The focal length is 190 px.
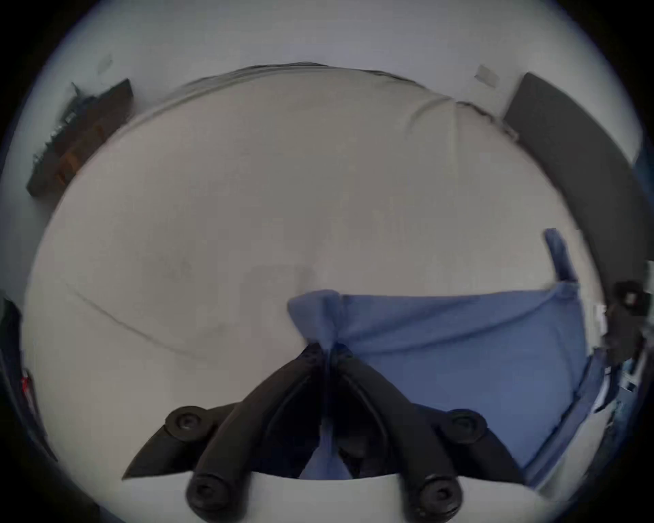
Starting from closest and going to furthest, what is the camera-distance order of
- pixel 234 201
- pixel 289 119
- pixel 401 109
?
1. pixel 234 201
2. pixel 289 119
3. pixel 401 109

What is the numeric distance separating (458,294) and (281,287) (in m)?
0.149

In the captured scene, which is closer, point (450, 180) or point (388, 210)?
point (388, 210)

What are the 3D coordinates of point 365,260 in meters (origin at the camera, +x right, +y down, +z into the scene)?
(0.030, -0.001, 0.151)

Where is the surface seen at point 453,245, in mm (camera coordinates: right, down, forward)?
(126, -17, 167)

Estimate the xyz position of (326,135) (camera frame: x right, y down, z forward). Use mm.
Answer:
(-1, -177, 234)

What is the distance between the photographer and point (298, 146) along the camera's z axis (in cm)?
21.7

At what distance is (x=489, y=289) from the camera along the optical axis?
15.0 cm

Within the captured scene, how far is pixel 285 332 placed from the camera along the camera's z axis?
12.2 cm

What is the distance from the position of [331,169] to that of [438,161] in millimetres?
174

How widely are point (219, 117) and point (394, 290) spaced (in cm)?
41.7

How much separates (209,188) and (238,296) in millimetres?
130

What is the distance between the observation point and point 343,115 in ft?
0.903

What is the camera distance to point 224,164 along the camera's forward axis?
7.64 inches

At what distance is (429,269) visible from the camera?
152mm

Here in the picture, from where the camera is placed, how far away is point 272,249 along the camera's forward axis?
0.486 ft

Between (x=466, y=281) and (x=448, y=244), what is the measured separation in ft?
0.131

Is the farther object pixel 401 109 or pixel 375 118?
pixel 401 109

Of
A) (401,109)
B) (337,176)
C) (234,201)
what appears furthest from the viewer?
(401,109)

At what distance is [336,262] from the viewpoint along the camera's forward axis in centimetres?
14.8

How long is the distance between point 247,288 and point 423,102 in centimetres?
68.6

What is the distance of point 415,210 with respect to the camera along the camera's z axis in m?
0.181

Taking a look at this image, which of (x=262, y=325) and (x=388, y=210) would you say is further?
(x=388, y=210)
